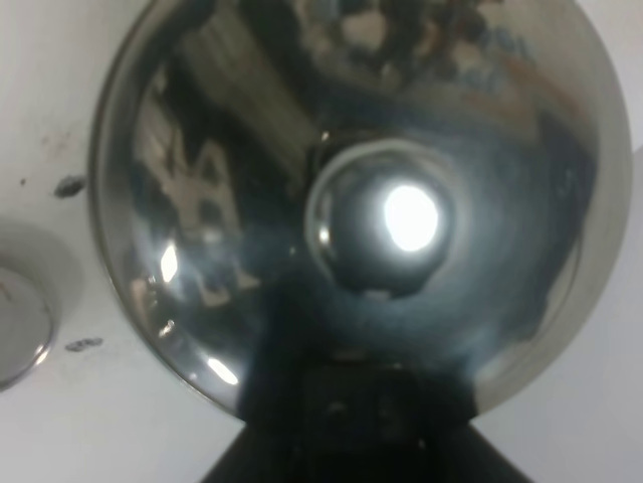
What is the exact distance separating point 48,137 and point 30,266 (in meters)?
0.058

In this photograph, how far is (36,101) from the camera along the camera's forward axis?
7.27 inches

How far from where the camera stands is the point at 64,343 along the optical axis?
0.902ft

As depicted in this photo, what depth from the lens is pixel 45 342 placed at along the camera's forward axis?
265 millimetres

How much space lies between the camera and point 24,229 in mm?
216

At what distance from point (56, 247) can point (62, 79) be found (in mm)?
71

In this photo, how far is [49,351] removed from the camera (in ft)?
0.904

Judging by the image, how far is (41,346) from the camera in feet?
0.869

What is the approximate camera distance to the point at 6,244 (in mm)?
217

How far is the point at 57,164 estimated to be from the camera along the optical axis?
0.205 m

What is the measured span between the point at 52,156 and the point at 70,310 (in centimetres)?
8.2

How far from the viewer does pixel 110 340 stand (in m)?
0.286

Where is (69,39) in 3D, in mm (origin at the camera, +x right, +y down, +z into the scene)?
(-72, -57, 175)

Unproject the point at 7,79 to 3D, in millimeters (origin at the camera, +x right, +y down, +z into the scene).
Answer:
(-90, -46, 176)

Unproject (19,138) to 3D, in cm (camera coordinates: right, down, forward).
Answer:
(-9.4, -3.2, 19.1)
